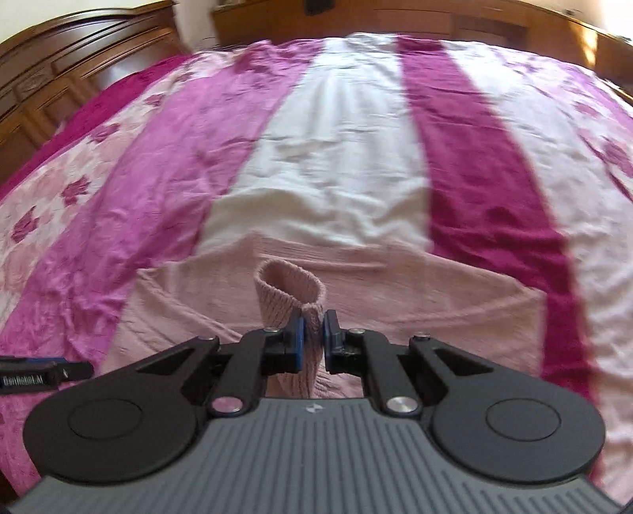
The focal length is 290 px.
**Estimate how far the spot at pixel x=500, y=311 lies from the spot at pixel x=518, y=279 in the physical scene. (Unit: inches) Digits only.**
2.1

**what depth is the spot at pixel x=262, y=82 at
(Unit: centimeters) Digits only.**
76.2

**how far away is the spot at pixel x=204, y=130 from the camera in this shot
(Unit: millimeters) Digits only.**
593

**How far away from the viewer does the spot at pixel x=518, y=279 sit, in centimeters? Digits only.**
26.2

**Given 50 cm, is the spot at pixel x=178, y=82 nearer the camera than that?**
No.

